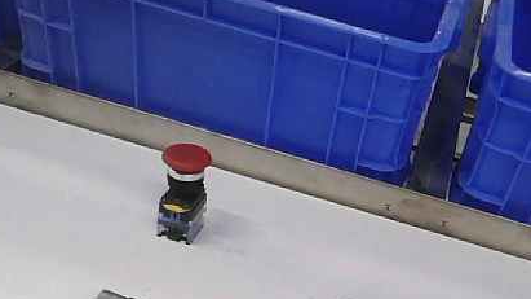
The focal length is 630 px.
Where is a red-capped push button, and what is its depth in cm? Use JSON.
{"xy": [186, 158], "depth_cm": 50.8}
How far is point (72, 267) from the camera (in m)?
0.48
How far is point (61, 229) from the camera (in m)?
0.52
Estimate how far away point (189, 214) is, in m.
0.52
